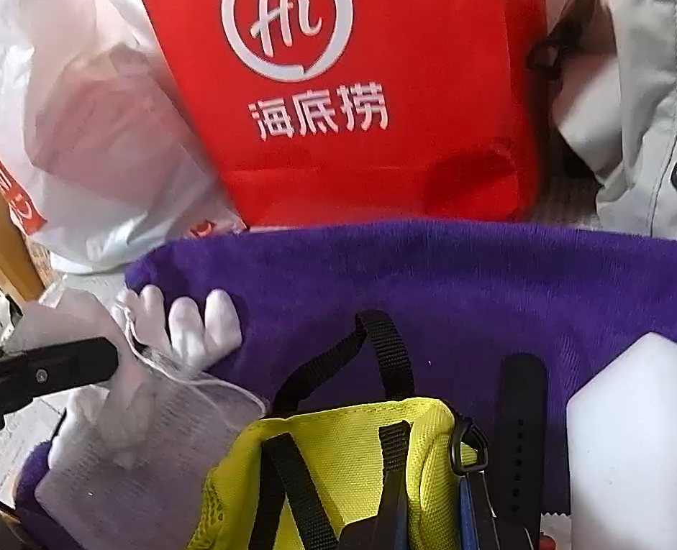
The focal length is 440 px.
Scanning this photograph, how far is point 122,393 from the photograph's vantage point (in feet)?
0.609

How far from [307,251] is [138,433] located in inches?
5.26

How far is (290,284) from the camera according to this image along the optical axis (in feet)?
0.857

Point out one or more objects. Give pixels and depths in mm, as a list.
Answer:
- white foam block (649,481): 86 mm

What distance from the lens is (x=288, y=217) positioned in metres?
0.327

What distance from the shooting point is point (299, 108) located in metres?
0.252

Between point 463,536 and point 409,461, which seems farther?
point 409,461

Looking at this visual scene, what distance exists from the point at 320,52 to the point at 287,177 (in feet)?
0.319

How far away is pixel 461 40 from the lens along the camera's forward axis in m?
0.184

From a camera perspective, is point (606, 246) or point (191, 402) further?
point (191, 402)

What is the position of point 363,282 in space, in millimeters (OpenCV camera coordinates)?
(14, 4, 246)

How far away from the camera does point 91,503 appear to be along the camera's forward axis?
0.156 metres

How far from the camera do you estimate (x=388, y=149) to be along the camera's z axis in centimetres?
24.3

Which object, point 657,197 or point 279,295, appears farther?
point 279,295

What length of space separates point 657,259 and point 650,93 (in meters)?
0.086

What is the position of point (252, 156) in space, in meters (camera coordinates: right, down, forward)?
(-0.062, -0.084, 0.301)

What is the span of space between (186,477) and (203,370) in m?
0.067

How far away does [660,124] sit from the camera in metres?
0.168
